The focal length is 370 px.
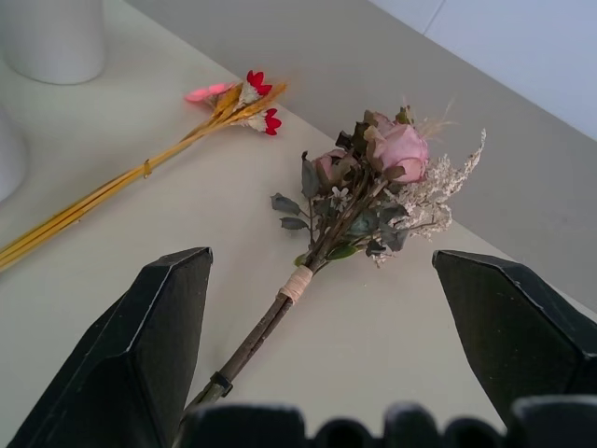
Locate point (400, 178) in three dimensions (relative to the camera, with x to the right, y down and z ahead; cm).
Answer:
(7.2, -3.0, 24.9)

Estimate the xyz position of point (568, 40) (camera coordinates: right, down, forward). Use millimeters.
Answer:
(413, -275, 546)

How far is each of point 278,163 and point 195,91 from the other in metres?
0.115

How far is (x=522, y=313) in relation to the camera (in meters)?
0.068

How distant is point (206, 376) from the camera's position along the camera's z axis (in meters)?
0.211

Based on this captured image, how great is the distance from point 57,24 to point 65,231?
0.153 m

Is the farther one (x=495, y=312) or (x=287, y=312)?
(x=287, y=312)

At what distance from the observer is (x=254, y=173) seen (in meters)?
0.326

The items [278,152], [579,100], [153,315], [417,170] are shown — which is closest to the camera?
[153,315]

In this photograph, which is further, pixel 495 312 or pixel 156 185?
pixel 156 185

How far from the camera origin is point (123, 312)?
0.212ft

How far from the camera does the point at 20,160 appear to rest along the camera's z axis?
0.239 m

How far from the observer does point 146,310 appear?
65 mm

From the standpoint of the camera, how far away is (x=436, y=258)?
106mm

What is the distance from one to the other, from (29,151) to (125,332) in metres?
0.266

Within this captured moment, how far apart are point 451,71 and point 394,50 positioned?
10.3 centimetres

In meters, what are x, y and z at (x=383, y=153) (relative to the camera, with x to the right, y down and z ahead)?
(0.061, -0.048, 0.249)

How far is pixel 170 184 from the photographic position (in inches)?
11.25

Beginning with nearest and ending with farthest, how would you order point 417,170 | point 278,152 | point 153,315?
point 153,315, point 417,170, point 278,152

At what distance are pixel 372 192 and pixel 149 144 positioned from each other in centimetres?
18.6

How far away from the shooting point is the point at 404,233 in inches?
10.20

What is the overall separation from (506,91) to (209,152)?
21.21 inches
